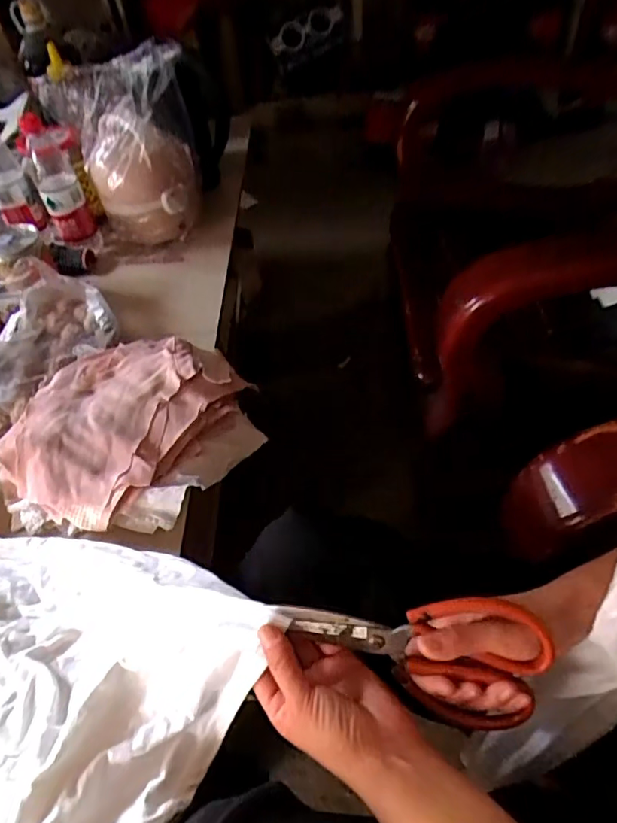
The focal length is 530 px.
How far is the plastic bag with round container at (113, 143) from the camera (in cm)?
85.5
